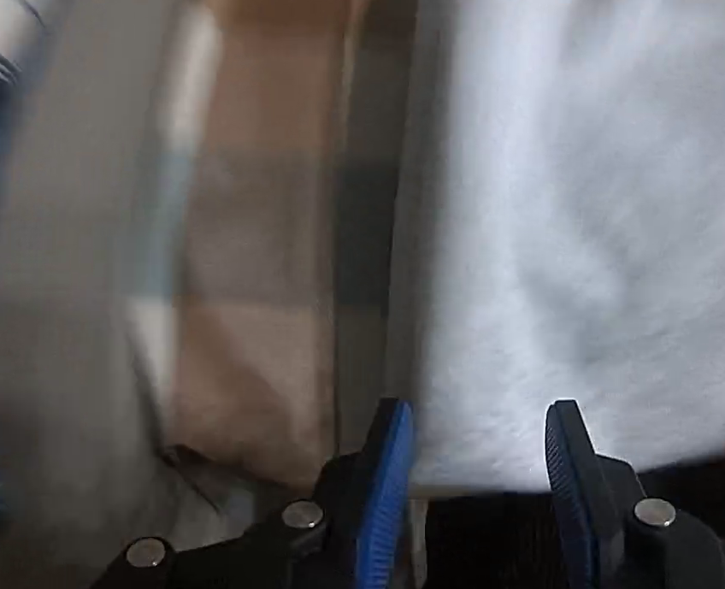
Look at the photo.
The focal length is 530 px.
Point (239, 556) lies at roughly 7.3 cm from the camera.
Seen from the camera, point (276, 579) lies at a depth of 6.7 cm.
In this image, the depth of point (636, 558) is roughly 6.4 cm.
